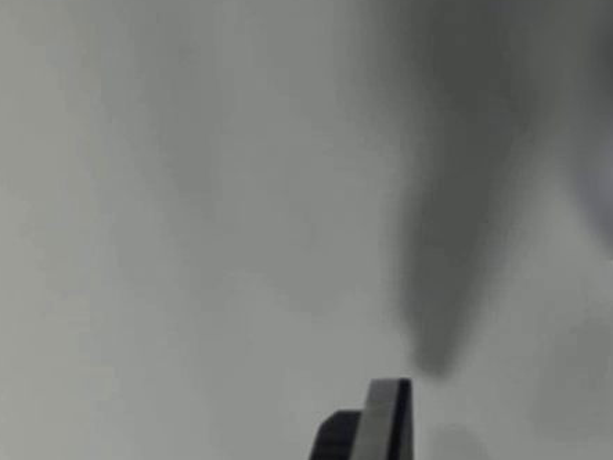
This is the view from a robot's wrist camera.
front-most of the surface at column 14, row 226, the surface at column 472, row 236: surface at column 472, row 236
camera range to the surface at column 191, row 216 (millimeters): 174
sensor-to-surface at column 10, row 419 distance (millimeters): 192
estimated depth of the surface at column 570, row 385 (millimeters): 157
depth of the surface at column 608, row 69 (millimeters): 147
d(the surface at column 570, row 385, the surface at column 519, row 33) (millimeters): 59
distance camera to the surface at column 519, row 33 (millimeters): 151
